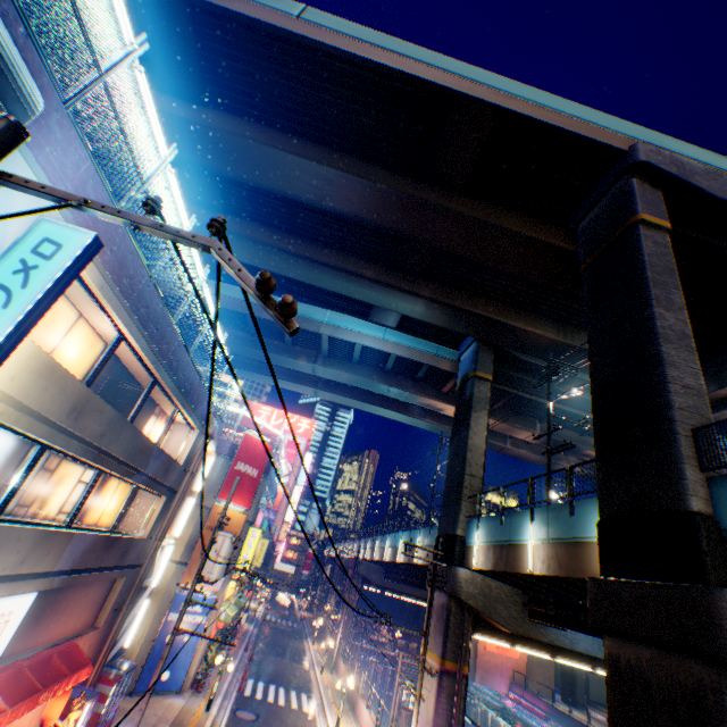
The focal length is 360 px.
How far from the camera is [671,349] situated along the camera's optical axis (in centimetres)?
1115

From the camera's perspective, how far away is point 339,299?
2984 cm

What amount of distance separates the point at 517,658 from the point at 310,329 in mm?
48287

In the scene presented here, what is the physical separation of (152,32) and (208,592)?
2842cm

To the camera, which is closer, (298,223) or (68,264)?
(68,264)

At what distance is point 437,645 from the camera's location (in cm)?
1862

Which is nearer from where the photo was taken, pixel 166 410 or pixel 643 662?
pixel 643 662

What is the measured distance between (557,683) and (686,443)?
257 feet

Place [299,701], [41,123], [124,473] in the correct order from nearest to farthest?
[41,123]
[124,473]
[299,701]

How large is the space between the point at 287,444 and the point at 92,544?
64.7 m

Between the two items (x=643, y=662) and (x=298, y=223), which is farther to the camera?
(x=298, y=223)

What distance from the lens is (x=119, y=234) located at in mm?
7891

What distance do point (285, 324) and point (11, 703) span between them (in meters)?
11.7

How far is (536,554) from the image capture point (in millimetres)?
14586

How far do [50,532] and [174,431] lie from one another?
8.05 metres

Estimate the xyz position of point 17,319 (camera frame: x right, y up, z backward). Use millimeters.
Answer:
(-4895, 619, -5145)

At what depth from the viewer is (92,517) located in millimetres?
12172

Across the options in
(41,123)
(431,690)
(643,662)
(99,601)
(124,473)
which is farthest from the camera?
(431,690)

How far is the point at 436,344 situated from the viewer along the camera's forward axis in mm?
33094

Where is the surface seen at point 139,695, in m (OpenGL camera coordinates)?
(-10.93, -16.18, -17.70)

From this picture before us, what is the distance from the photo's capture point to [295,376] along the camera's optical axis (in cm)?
3950

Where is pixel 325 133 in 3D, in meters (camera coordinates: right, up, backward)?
(-1.93, 11.65, -18.41)

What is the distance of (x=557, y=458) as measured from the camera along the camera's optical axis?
4044 cm
